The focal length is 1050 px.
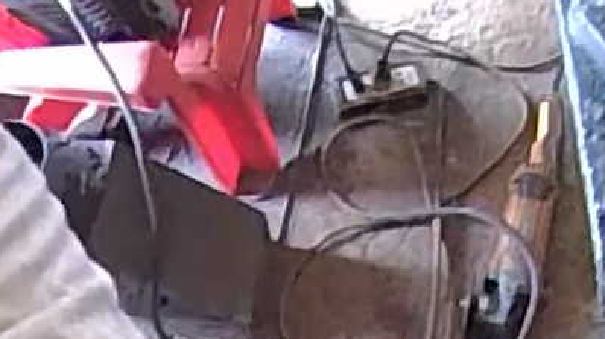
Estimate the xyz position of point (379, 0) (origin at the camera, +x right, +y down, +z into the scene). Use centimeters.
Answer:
(11.8, -26.1, 161.2)

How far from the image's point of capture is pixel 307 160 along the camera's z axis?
4.821 ft

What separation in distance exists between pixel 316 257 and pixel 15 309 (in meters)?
1.10

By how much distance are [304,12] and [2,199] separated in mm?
1329

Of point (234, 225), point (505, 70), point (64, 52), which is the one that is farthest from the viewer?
point (505, 70)

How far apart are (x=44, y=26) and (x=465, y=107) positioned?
58.5 centimetres

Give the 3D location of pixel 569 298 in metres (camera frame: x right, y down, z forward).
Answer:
(0.326, 0.158, 1.273)

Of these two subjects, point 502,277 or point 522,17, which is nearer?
point 502,277

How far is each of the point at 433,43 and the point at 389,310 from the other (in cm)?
43.3

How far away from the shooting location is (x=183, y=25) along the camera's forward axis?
137.0 cm

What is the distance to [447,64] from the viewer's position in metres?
1.53

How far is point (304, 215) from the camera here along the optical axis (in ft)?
4.57

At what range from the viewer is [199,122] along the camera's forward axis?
1.39 metres

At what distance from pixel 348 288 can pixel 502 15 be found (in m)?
0.50

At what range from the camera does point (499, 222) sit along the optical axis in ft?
4.44

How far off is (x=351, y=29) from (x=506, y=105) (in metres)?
0.27

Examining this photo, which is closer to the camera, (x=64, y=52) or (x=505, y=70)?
(x=64, y=52)

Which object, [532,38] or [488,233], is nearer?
[488,233]

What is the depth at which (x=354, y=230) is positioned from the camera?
4.558 feet

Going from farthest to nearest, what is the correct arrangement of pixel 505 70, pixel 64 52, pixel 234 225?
pixel 505 70, pixel 234 225, pixel 64 52

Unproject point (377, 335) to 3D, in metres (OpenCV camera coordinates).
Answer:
(0.097, 0.213, 1.356)

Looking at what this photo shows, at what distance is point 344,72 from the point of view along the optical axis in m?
1.50

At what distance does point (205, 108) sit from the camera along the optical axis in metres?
1.39
